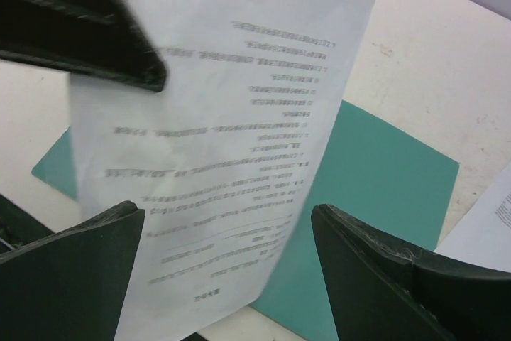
### Please report the distance between the fingertips and the teal folder located at column 385, row 177. Measure in m.
roughly 0.340 meters

